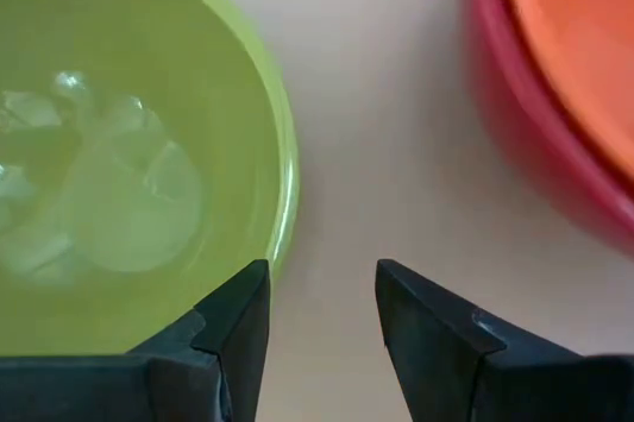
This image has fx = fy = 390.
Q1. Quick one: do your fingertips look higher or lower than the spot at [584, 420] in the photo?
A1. The fingertips are higher in the photo.

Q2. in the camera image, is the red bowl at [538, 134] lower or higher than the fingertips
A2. In the camera image, the red bowl at [538, 134] appears higher than the fingertips.

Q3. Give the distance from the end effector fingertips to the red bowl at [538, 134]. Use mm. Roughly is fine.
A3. I'd put it at 77 millimeters.

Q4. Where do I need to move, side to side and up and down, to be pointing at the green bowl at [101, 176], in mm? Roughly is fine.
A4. The move is 105 millimeters to the left and 5 millimeters up.

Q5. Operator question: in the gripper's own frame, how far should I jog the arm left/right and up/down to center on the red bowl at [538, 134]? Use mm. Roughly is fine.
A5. To center the red bowl at [538, 134] on the tool axis, the gripper moves 64 millimeters to the right and 38 millimeters up.

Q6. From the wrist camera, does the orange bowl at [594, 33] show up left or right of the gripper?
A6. Looks like right.

